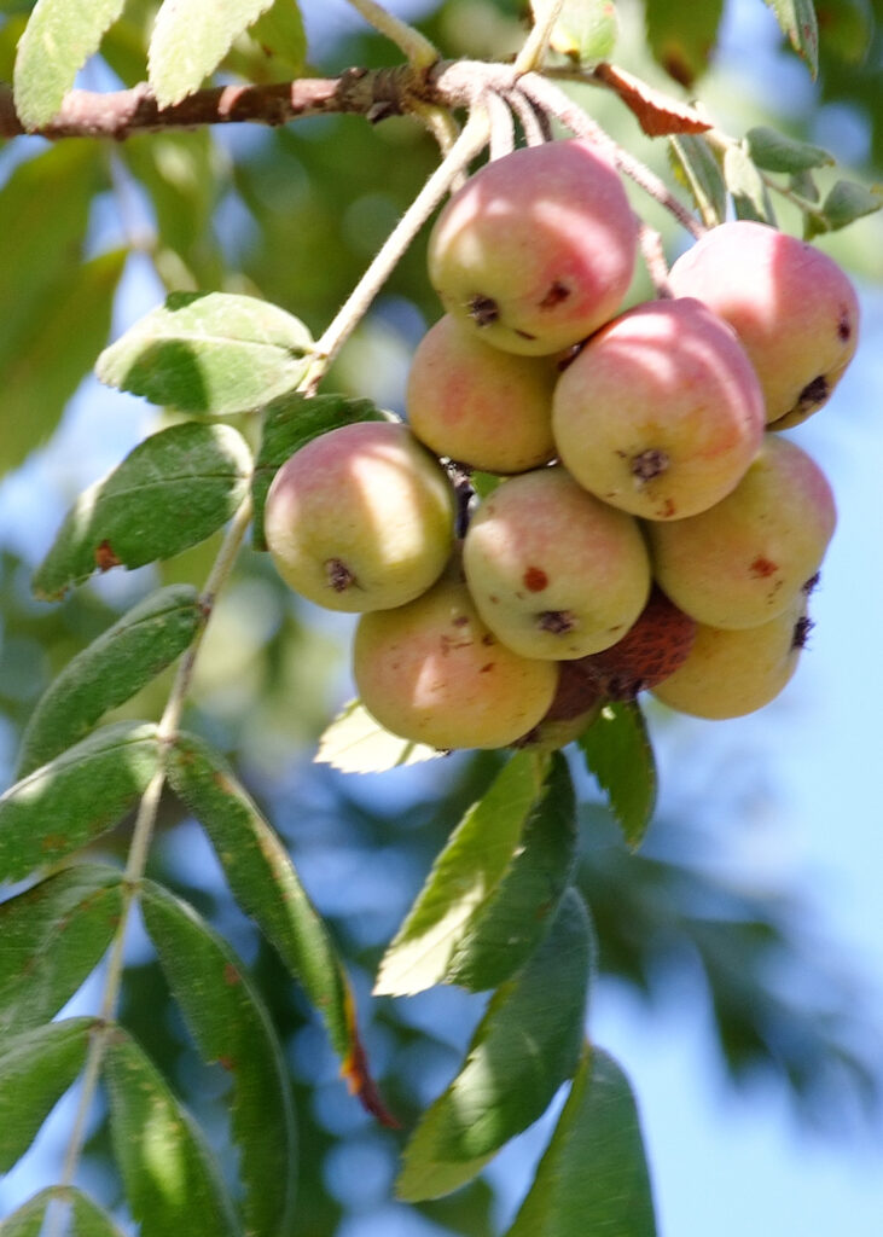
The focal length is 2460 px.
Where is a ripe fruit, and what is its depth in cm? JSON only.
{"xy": [661, 412], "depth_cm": 28.0}
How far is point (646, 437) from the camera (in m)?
0.28
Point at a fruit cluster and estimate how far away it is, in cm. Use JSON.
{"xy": [577, 471], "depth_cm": 28.6}
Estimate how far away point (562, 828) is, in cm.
32.9
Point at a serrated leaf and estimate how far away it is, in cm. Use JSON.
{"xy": [272, 896], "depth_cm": 31.6}
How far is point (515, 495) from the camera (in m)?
0.29
